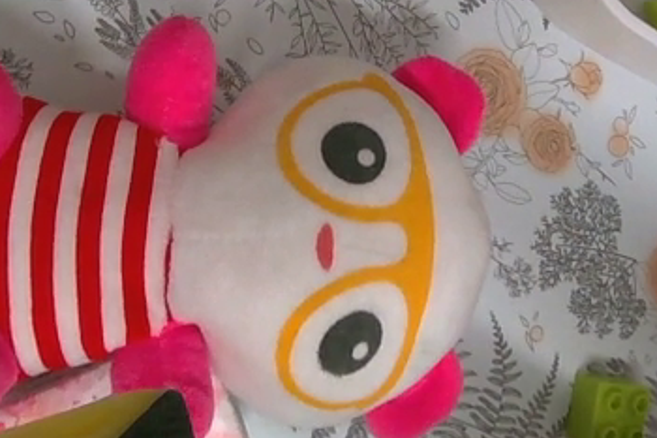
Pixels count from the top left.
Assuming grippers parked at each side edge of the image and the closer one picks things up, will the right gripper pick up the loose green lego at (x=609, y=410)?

Yes.

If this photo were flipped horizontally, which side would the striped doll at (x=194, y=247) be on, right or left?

Right.

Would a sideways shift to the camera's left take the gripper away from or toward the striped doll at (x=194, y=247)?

Toward.

